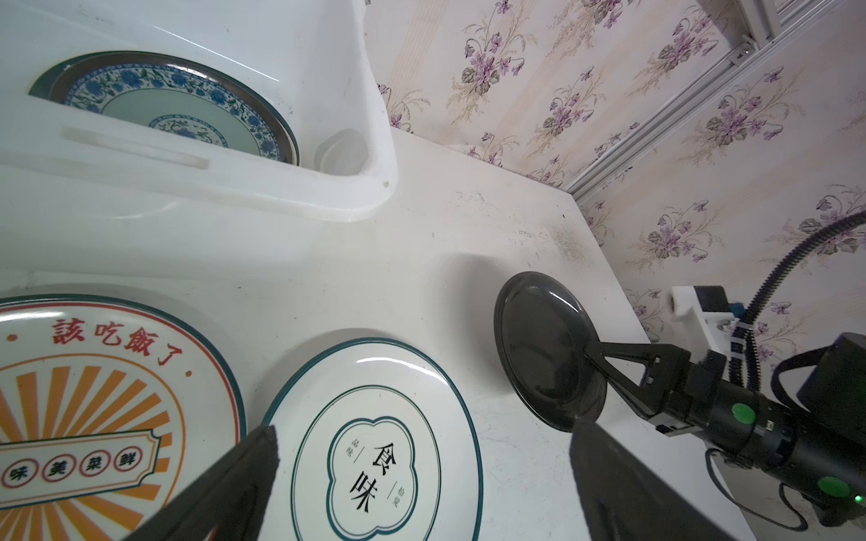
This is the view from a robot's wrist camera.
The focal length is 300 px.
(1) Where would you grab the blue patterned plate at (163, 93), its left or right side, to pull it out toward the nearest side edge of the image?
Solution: left
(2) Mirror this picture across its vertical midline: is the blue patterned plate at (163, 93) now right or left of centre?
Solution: right
